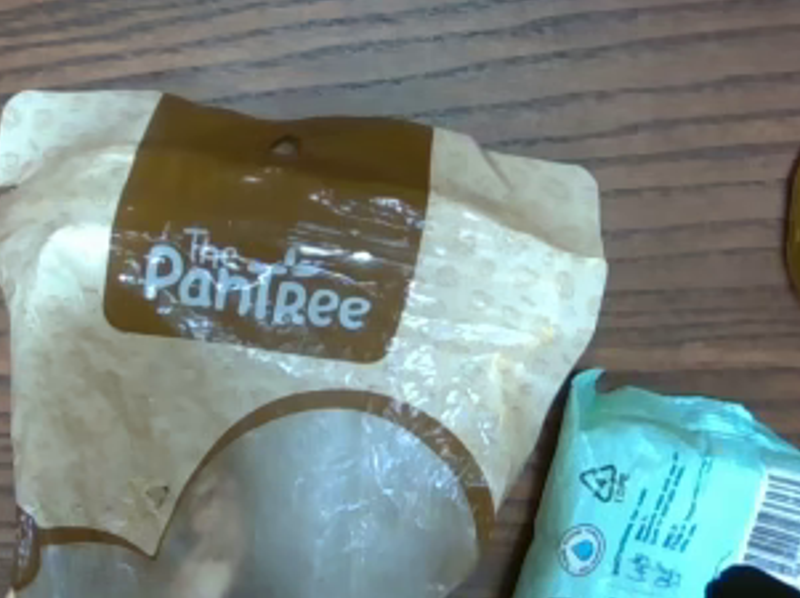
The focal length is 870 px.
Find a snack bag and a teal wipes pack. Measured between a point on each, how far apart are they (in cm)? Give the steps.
Snack bag: pixel (306, 291), depth ≈ 20.1 cm
Teal wipes pack: pixel (684, 495), depth ≈ 21.2 cm
Difference in the image plane ≈ 10.6 cm
Depth difference = 21.2 - 20.1 = 1.1 cm
Straight-line distance = √(difference in the image plane² + depth difference²) = √(10.6² + 1.1²) = 10.7 cm
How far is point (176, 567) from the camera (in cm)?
20.3
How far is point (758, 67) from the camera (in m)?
0.22
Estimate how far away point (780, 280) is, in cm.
22.7
